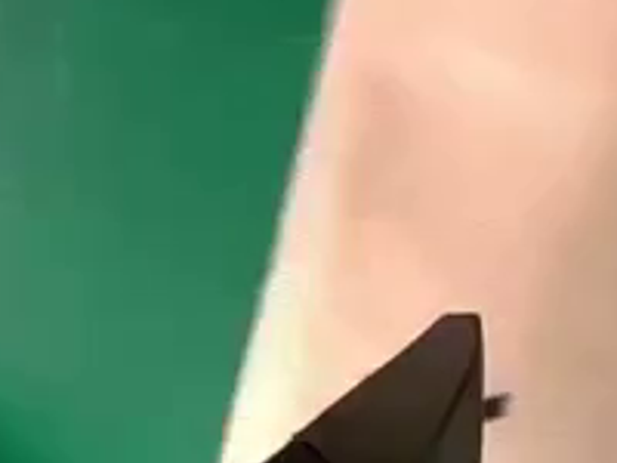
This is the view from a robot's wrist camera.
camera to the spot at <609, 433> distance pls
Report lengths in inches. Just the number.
5.2
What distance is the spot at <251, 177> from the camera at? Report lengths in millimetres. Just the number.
172
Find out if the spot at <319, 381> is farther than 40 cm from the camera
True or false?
false
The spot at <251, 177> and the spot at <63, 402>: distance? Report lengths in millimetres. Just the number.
74
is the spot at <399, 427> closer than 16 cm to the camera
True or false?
true
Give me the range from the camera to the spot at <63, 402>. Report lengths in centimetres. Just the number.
21.6
